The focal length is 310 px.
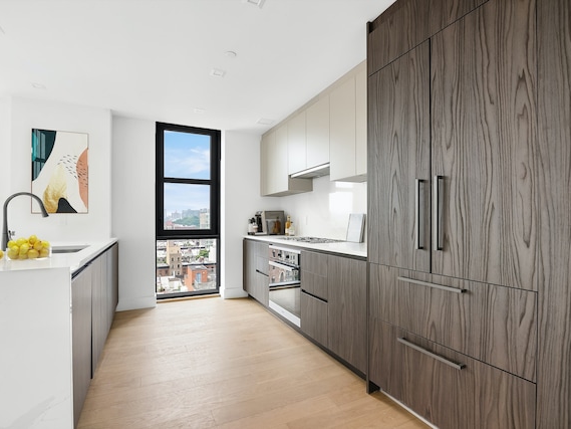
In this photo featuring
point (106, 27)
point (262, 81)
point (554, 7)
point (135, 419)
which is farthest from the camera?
point (262, 81)

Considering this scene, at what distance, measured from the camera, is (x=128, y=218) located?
400 centimetres

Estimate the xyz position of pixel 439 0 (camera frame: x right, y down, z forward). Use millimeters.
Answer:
(773, -1076, 1566)

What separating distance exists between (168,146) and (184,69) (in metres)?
1.92

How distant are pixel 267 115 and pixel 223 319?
248cm

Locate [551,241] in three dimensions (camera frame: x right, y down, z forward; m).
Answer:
(0.97, 0.10, 1.14)

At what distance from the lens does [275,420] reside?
1763 mm

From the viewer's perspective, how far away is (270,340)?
9.60ft

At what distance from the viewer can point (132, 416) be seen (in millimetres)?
1797

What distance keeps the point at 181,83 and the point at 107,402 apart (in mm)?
2619

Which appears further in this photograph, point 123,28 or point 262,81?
point 262,81

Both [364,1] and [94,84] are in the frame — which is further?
[94,84]

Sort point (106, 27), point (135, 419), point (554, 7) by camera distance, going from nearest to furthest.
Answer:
point (554, 7), point (135, 419), point (106, 27)

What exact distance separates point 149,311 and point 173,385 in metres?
1.95

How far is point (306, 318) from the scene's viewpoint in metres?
2.83

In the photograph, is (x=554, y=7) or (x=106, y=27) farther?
(x=106, y=27)

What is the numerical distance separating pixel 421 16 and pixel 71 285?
226 cm

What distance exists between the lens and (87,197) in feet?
11.7

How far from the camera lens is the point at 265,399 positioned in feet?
6.47

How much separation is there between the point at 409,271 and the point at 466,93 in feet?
3.08

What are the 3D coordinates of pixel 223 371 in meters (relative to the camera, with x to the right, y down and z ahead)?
(-0.46, 1.17, 2.33)

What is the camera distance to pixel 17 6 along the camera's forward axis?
1905 millimetres

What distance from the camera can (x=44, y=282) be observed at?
1.44m
